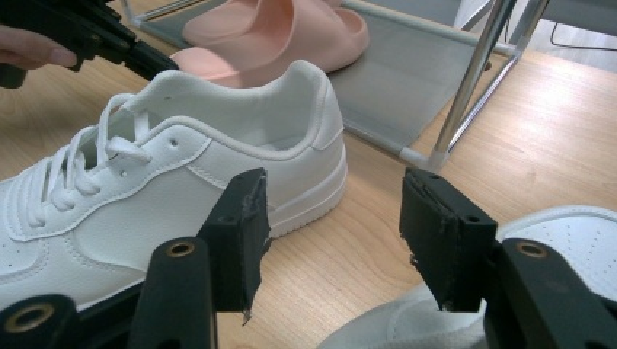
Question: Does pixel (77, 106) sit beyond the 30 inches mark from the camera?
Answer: No

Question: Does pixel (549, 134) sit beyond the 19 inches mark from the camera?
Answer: No

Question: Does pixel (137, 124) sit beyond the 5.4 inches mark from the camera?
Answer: Yes

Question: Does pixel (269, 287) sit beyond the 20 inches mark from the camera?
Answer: No

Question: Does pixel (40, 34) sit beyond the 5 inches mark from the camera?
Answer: Yes

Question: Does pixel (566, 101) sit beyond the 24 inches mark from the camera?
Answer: No

